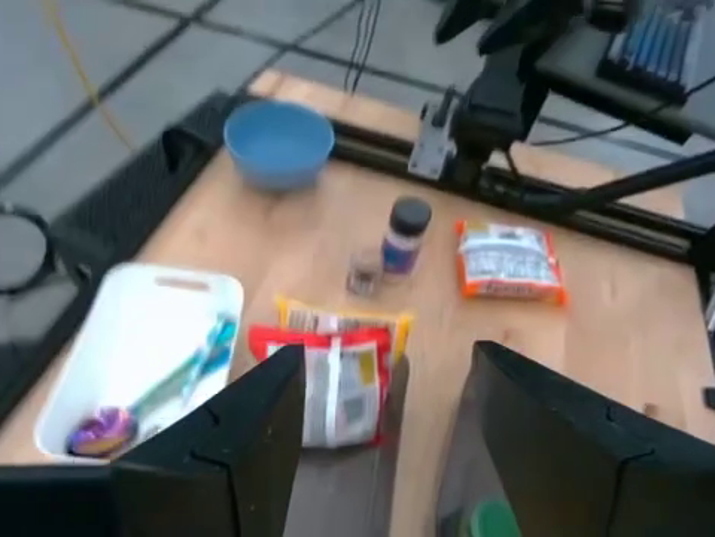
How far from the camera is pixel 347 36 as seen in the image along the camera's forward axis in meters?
2.76

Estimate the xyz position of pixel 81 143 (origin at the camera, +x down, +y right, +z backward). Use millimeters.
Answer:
(-519, -1154, -1965)

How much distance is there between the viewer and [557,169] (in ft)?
2.63

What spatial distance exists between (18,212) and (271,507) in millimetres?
1709

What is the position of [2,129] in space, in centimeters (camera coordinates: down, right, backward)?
(-58.5, -149.2, -195.9)

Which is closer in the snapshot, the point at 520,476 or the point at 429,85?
the point at 520,476

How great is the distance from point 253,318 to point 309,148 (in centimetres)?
28.0

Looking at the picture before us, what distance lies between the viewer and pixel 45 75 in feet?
7.27

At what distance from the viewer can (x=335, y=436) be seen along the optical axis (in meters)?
0.42

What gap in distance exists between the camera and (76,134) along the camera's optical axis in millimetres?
1993

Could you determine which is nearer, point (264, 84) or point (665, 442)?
point (665, 442)

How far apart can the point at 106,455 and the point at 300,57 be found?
8.173 ft

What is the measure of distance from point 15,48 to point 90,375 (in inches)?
103.88

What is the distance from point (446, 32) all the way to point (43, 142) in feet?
6.89

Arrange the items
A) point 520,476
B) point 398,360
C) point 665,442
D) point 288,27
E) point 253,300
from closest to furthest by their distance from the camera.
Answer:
point 665,442
point 520,476
point 398,360
point 253,300
point 288,27

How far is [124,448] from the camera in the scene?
0.44m

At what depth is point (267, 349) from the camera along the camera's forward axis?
399 mm

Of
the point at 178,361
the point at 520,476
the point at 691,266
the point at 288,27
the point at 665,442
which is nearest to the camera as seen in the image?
the point at 665,442

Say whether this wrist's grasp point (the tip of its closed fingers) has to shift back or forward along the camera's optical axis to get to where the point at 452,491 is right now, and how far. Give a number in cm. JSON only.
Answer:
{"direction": "forward", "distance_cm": 35.7}

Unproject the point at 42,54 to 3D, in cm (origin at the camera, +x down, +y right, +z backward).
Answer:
(-105.4, -155.5, -231.2)

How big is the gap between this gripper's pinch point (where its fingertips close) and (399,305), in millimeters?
495

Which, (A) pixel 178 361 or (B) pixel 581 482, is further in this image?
(A) pixel 178 361

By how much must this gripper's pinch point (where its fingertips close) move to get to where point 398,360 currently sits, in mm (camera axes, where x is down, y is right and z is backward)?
(65, 31, -341)

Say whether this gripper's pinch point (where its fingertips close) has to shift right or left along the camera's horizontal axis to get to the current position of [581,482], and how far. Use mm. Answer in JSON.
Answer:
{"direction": "right", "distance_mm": 24}

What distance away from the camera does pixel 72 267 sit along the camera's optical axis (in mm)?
1015

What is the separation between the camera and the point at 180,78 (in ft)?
7.64

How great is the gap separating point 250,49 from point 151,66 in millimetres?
523
